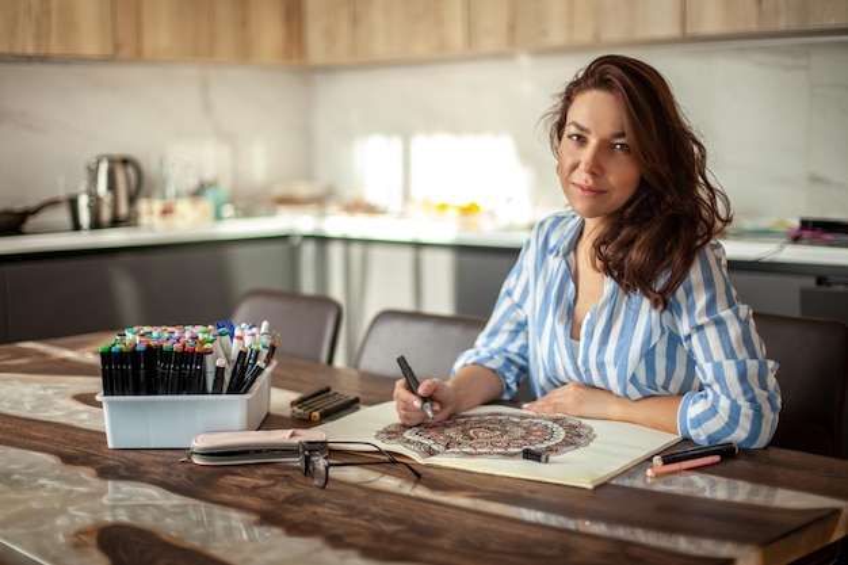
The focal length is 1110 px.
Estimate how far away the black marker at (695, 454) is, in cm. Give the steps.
Opposite edges: (652, 459), (738, 449)
Physical size across the view ≈ 12.4 cm
Size in pixels = √((738 - 652)² + (459 - 449)²) = 87 px
Depth = focal length · physical size / size in pixels = 1110 · 12.4 / 87 = 158.2 cm
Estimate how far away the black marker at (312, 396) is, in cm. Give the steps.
Opposite edges: (289, 404), (331, 387)
Physical size across the view ≈ 7.8 cm
Size in pixels = √((331 - 289)² + (404 - 387)²) = 45 px
Depth = focal length · physical size / size in pixels = 1110 · 7.8 / 45 = 192.4 cm
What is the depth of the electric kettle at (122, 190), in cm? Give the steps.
Opposite edges: (115, 154), (115, 225)
Physical size across the view ≈ 29.0 cm
Size in pixels = 225 - 154 = 71 px
Depth = focal length · physical size / size in pixels = 1110 · 29.0 / 71 = 453.4 cm
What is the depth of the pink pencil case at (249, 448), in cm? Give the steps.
Opposite edges: (188, 449), (327, 444)
Physical size across the view ≈ 20.0 cm
Size in pixels = √((327 - 188)² + (449 - 444)²) = 139 px
Depth = focal length · physical size / size in pixels = 1110 · 20.0 / 139 = 159.7 cm
